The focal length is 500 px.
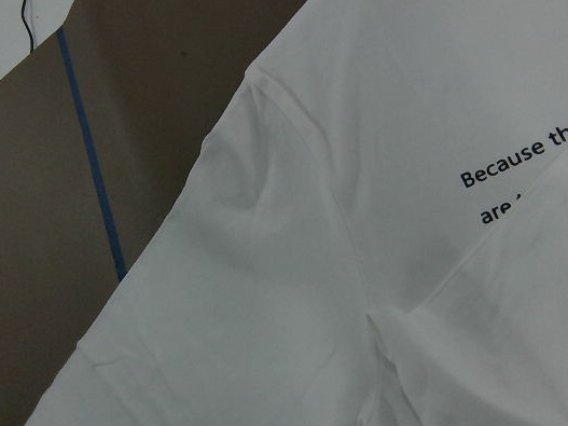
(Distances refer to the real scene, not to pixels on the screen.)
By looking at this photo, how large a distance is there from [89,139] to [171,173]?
0.337ft

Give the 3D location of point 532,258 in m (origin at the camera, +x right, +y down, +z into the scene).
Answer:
(0.132, 0.024, 0.264)

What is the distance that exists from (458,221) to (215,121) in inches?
7.61

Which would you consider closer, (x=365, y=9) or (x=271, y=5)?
(x=365, y=9)

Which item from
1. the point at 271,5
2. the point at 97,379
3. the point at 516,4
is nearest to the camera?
the point at 516,4

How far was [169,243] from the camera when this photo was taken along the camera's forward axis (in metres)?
0.386

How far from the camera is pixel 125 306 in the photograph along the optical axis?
1.317ft

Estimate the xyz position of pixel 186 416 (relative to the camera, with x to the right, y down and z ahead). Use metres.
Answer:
(-0.069, 0.146, 0.363)

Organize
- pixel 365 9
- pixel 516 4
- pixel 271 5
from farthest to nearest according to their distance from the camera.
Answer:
pixel 271 5 > pixel 365 9 > pixel 516 4

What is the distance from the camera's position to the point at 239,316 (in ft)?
1.149

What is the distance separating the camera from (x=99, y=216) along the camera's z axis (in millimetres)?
427

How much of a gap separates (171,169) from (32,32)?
43.5 centimetres

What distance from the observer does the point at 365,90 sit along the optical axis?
32.0cm

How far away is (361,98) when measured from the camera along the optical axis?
321 mm

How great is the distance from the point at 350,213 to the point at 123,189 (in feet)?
0.667

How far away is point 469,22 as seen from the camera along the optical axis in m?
0.292

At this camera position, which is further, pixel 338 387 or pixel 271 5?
pixel 271 5

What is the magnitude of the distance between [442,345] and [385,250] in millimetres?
62

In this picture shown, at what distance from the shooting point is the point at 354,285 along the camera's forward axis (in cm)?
31.2

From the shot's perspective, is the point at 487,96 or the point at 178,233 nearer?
the point at 487,96

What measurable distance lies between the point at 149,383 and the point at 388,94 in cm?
27.3

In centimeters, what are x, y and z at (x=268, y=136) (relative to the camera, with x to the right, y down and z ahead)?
(-1.1, -5.4, 35.2)

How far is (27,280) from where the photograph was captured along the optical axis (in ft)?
1.521
